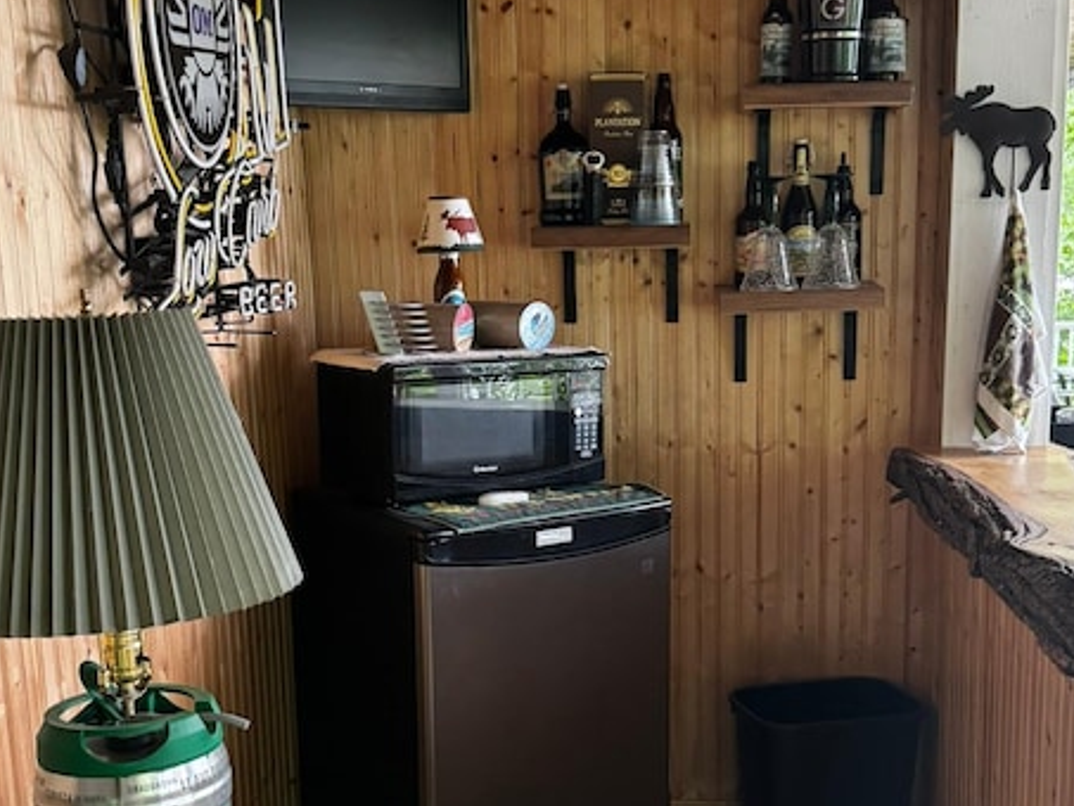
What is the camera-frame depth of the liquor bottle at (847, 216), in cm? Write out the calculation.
Edge pixels: (845, 153), (856, 279)
True size parallel to the image plane ≈ 29.2 cm
Size in the image = sqrt((856 - 845)^2 + (279 - 153)^2) = 126 px
Focal length ≈ 1370 px
Distance = focal length * true size / size in the image = 1370 * 29.2 / 126 = 317.5 cm
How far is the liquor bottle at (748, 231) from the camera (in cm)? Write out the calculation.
Edge pixels: (761, 169), (738, 288)
True size parallel to the image plane ≈ 27.8 cm
Size in the image = sqrt((761 - 738)^2 + (288 - 169)^2) = 121 px
Distance = focal length * true size / size in the image = 1370 * 27.8 / 121 = 314.8 cm
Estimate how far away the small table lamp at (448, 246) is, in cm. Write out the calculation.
Edge pixels: (465, 196), (436, 302)
True size parallel to the image plane ≈ 23.4 cm
Size in the image = sqrt((465 - 436)^2 + (302 - 196)^2) = 110 px
Distance = focal length * true size / size in the image = 1370 * 23.4 / 110 = 291.4 cm
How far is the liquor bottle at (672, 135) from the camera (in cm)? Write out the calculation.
Edge pixels: (655, 75), (681, 217)
True size parallel to the image plane ≈ 33.3 cm
Size in the image = sqrt((681 - 655)^2 + (217 - 75)^2) = 144 px
Distance = focal length * true size / size in the image = 1370 * 33.3 / 144 = 316.8 cm
